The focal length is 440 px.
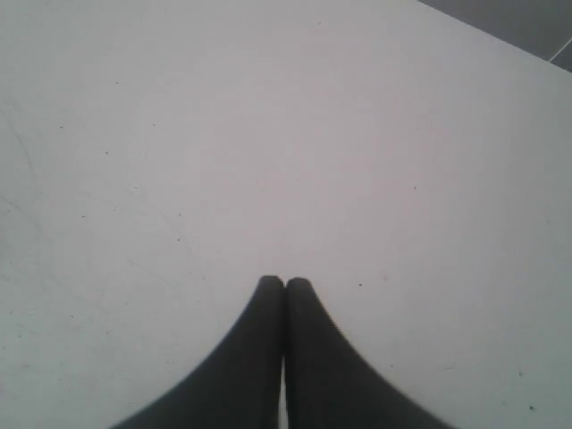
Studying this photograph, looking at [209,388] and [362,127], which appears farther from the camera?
[362,127]

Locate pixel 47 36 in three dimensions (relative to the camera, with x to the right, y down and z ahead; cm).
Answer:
(-17.7, -12.0, 33.3)

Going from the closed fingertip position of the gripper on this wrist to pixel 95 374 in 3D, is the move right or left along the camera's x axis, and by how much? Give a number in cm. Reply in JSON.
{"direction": "left", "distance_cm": 9.8}

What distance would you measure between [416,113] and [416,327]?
0.606ft

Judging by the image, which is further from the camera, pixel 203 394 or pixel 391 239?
pixel 391 239

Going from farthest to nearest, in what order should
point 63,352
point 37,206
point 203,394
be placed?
1. point 37,206
2. point 63,352
3. point 203,394

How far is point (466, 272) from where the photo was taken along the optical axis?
0.313 metres

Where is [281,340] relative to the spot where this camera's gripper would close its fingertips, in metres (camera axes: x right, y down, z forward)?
(0.000, -0.001, -0.024)

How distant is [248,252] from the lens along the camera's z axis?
0.284 meters

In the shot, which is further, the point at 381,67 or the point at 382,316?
the point at 381,67

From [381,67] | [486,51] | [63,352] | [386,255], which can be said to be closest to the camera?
[63,352]

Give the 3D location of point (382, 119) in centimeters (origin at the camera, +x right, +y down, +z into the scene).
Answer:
(8.1, -6.4, 36.9)

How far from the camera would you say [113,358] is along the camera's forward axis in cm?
23.7

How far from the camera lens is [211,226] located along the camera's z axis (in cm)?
28.7

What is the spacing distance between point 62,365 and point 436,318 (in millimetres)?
223

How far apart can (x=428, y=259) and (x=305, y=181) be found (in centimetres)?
10.3

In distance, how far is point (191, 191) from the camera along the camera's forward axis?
0.972ft

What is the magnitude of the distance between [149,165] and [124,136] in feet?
0.096

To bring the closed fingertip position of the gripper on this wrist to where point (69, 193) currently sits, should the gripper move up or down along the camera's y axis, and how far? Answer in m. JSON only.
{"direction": "up", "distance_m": 0.033}

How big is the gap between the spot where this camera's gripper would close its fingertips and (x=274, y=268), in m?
0.163

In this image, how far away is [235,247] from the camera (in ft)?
0.931

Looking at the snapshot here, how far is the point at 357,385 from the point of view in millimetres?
70

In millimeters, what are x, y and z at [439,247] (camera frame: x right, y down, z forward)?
(111, 37, 318)

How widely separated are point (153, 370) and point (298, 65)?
0.859 feet

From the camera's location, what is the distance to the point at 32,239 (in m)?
0.258

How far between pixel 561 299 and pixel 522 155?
126 mm

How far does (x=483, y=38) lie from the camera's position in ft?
1.493
